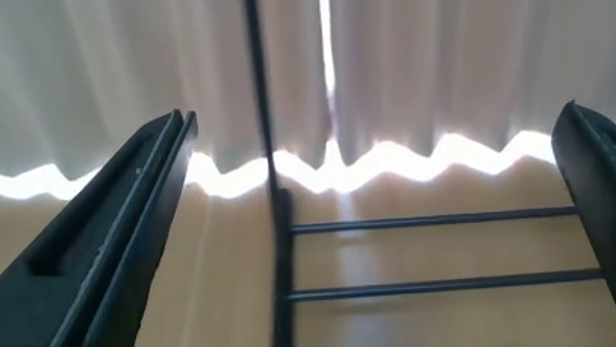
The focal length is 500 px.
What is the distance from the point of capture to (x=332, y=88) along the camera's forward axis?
102.3cm

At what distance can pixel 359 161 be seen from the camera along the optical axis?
1141 millimetres

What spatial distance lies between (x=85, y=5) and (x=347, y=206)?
0.654 metres

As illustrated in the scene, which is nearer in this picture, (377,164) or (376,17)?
(376,17)

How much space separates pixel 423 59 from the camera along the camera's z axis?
3.240ft

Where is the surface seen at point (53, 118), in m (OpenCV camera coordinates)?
(-0.538, -0.118, 1.067)

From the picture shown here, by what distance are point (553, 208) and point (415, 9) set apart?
0.506 meters

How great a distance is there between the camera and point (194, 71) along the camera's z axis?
3.286 ft

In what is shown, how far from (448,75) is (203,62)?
0.506m

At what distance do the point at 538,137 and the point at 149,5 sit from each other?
90.5cm

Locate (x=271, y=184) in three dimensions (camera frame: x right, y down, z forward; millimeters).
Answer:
(-59, 15, 814)

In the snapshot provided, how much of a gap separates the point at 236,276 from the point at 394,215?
1.141ft

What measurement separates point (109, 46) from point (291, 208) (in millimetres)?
490

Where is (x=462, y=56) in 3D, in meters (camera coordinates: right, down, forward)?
(0.324, -0.246, 1.006)

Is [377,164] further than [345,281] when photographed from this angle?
Yes

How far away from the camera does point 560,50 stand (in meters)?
1.000

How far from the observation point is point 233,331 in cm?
86.7

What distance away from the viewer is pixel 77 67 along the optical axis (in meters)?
1.024

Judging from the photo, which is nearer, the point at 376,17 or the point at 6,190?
the point at 376,17

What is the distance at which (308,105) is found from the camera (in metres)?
1.046

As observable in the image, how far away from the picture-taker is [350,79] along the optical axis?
101.5 cm
